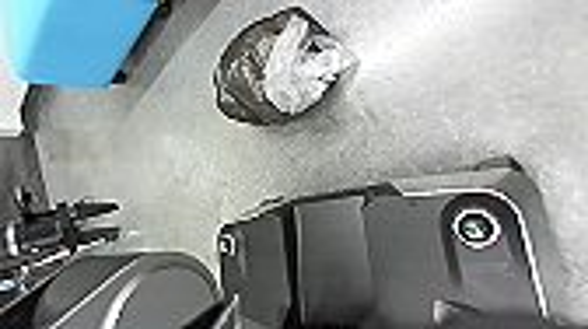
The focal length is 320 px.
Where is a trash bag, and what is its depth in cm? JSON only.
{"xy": [243, 82], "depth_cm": 75.3}
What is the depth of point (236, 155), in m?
1.13
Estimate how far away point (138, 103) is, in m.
1.50
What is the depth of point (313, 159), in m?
0.93
